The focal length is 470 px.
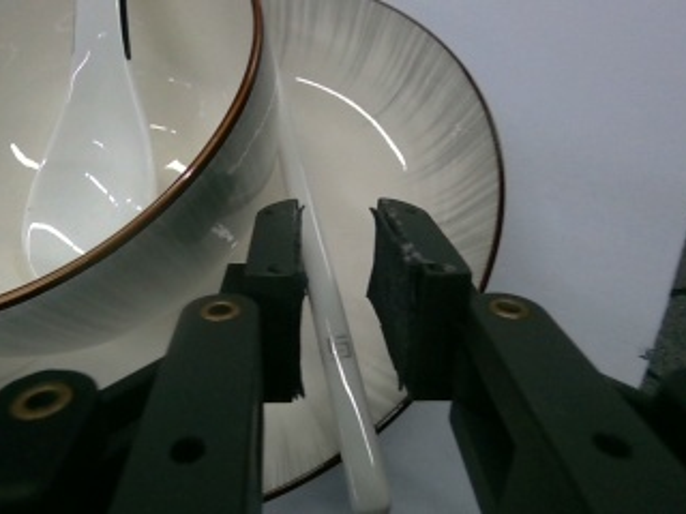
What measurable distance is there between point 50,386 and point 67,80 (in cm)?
10.2

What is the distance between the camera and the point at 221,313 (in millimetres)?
75

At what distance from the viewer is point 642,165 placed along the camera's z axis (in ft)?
0.522

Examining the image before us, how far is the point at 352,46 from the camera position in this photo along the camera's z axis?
165 mm

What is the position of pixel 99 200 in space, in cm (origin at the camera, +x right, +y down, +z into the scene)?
(-6.8, -1.6, 12.5)

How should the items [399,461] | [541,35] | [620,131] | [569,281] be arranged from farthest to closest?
[541,35], [620,131], [569,281], [399,461]

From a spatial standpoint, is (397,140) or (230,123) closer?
(230,123)

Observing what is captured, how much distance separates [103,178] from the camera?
125 mm

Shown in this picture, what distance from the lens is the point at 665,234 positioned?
14.8 centimetres

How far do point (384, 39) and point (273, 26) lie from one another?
4.4cm

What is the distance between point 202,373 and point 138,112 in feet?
0.296

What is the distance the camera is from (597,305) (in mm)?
139

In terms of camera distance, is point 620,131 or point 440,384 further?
point 620,131

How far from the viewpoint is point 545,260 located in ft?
0.481

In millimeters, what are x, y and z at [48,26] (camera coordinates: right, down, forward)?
(-84, -66, 127)

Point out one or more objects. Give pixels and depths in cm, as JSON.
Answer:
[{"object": "chopstick", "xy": [331, 322], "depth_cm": 9.4}, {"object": "plate", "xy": [438, 170], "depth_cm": 14.1}]

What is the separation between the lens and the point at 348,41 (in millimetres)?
166

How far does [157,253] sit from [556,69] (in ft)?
0.542
